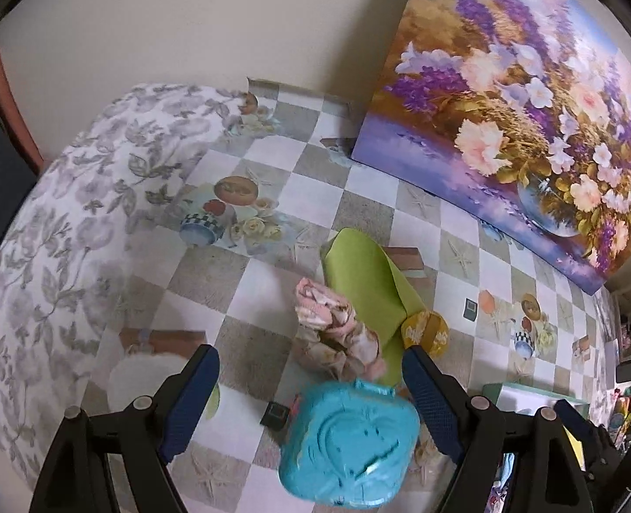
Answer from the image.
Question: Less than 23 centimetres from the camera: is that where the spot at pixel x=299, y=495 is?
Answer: Yes.

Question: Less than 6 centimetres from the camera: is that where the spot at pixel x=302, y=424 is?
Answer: No.

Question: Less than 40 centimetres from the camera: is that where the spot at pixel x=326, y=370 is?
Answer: Yes.

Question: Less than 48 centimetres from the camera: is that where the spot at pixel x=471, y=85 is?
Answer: Yes.

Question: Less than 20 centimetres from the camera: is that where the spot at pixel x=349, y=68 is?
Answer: No.

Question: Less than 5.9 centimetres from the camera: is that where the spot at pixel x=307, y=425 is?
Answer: No.

